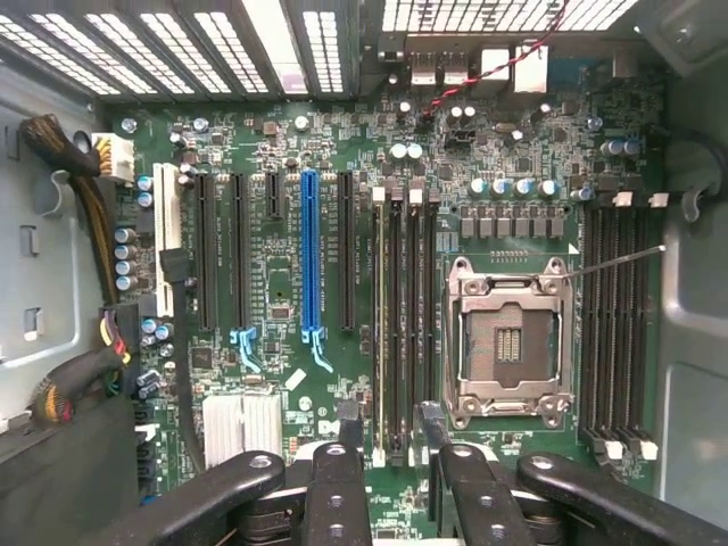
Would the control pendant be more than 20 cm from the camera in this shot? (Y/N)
control pendant not found
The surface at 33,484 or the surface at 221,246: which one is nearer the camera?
the surface at 33,484
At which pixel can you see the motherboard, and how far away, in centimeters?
274,284, 26.8 cm
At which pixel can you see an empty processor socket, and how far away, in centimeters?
509,340, 26.8 cm
